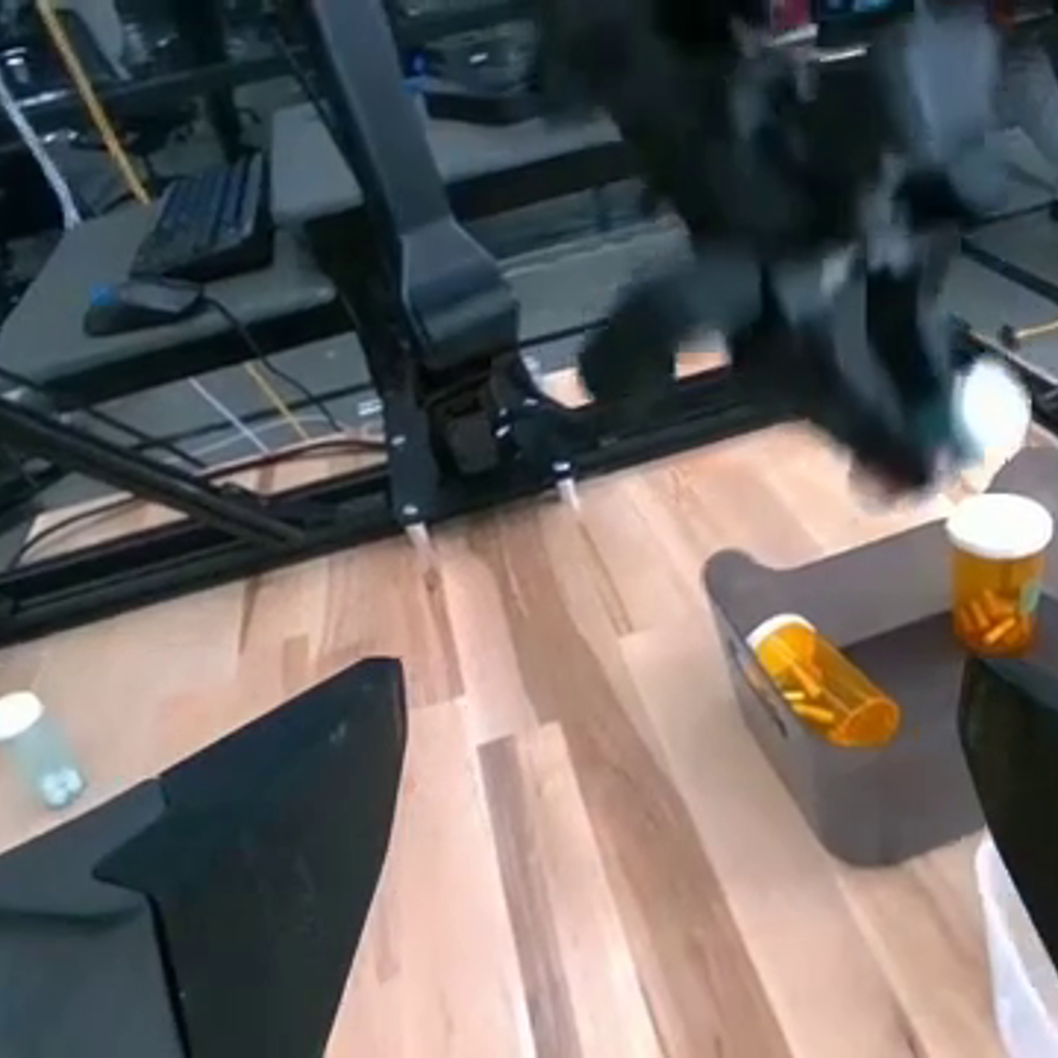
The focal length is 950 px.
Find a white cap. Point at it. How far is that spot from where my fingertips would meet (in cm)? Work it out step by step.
Where the fingertips would meet: at (698, 690), depth: about 10.9 cm
White cap: at (1000, 527), depth: about 44.7 cm
Forward = object depth - fingertip depth = 44.7 - 10.9 = 33.8 cm
Right of the fingertips: about 17.5 cm
Down from the fingertips: about -1.9 cm
Total distance = sqrt(forward^2 + right^2 + down^2) = sqrt(33.8^2 + 17.5^2 + (-1.9)^2) = 38.1 cm
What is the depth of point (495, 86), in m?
1.052
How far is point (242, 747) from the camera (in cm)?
8.0
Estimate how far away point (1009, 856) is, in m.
0.096
